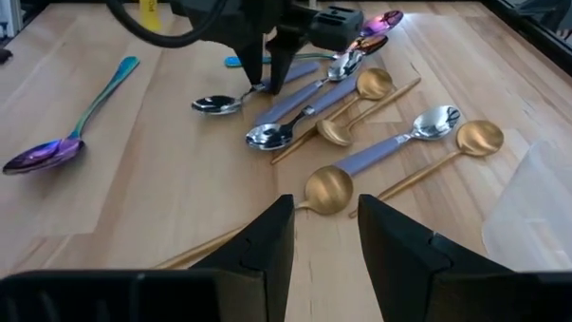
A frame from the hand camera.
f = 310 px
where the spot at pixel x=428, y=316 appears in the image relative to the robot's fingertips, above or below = below
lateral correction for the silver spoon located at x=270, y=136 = left
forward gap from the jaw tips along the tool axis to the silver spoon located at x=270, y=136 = 16.9cm
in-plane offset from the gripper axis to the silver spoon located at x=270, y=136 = left: 3.9cm, then down: 2.8cm
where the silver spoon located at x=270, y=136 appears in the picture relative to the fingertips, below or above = above
